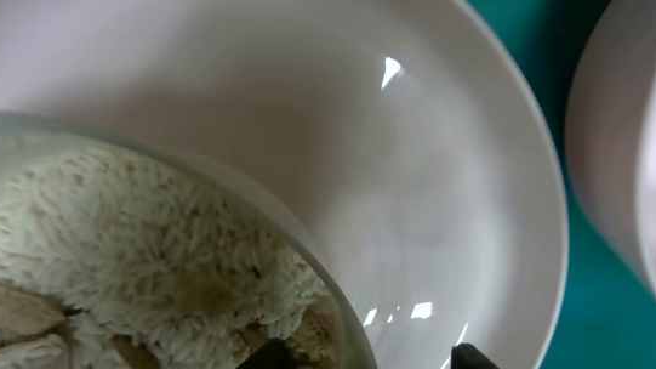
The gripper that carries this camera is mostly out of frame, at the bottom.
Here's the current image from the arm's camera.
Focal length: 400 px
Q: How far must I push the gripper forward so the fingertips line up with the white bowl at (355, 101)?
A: around 3.7 cm
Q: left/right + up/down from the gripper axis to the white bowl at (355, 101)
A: left: 0.3 cm, up: 5.4 cm
